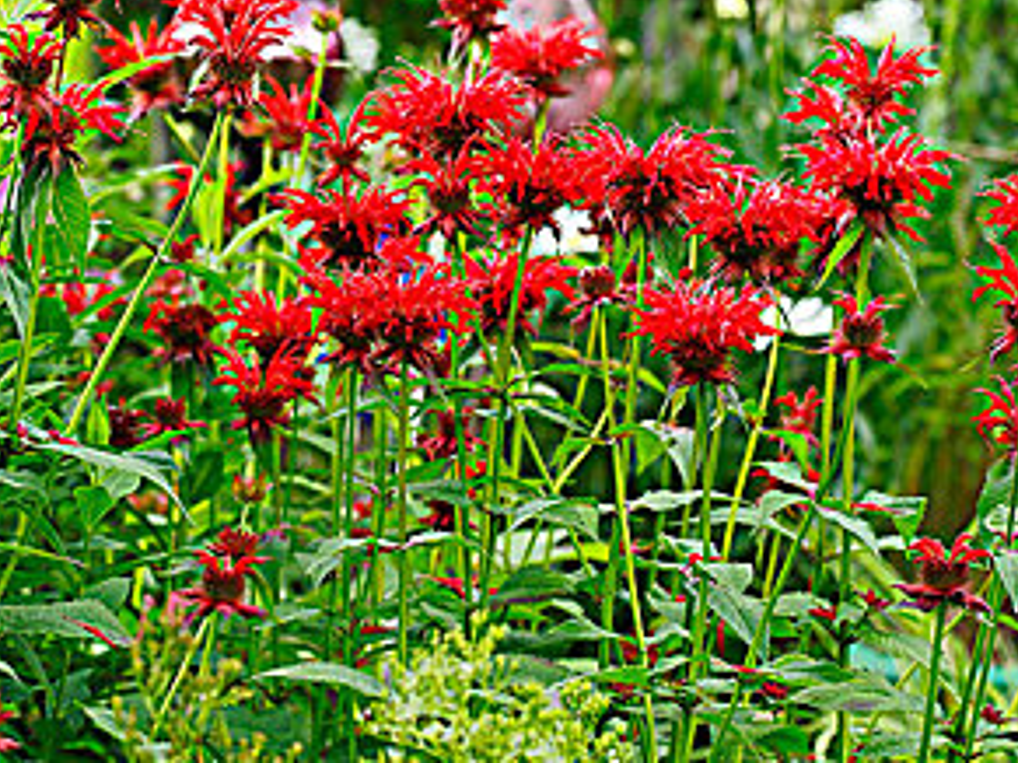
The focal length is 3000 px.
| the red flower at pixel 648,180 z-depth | 1.32 m. |
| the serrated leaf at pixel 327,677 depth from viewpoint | 1.27 m. |
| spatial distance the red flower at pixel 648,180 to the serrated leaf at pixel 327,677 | 0.26 m. |
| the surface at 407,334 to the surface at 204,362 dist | 0.15 m. |
